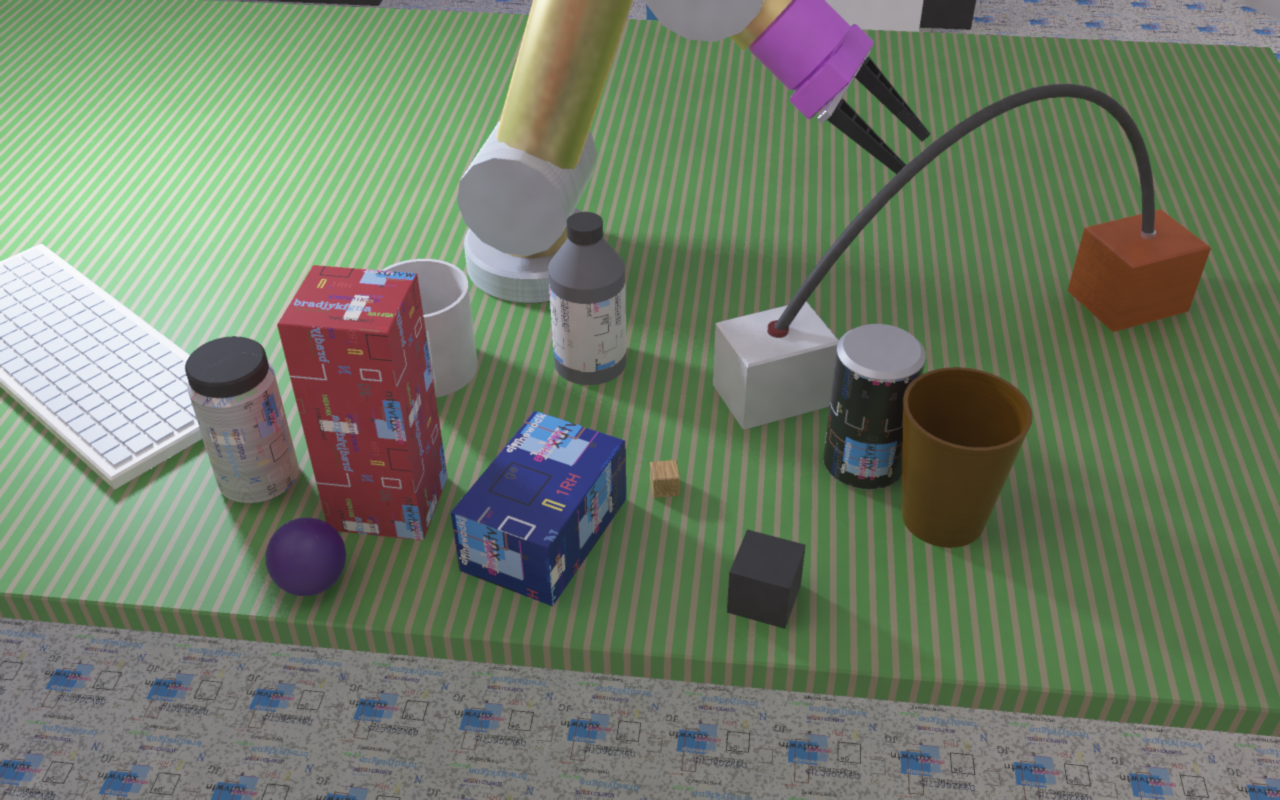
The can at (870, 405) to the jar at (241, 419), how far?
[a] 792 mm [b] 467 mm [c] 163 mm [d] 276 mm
b
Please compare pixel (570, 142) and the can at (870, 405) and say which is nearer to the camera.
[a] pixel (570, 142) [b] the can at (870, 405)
b
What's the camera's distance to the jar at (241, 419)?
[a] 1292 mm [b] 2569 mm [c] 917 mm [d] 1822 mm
c
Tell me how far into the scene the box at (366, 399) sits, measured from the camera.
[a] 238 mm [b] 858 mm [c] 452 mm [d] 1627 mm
b
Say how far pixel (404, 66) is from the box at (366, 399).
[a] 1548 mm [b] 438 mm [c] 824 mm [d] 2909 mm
c
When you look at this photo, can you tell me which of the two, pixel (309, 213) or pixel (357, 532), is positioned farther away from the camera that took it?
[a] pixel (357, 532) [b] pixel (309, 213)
b
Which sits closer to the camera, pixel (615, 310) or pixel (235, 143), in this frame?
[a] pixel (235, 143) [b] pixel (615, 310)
b
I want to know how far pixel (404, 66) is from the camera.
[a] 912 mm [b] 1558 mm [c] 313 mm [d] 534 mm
b
